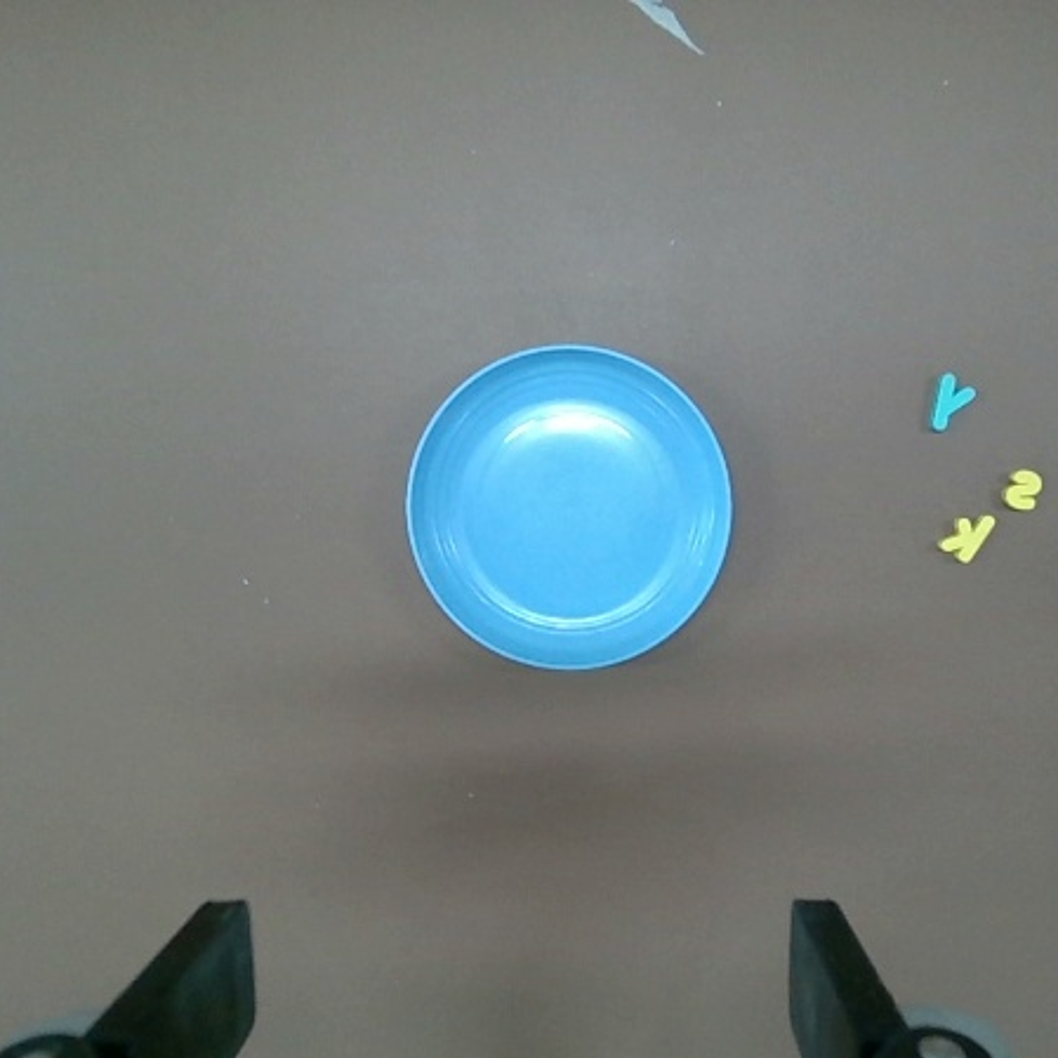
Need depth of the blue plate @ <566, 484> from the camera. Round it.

~57 centimetres

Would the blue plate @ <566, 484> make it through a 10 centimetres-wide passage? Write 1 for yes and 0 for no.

0

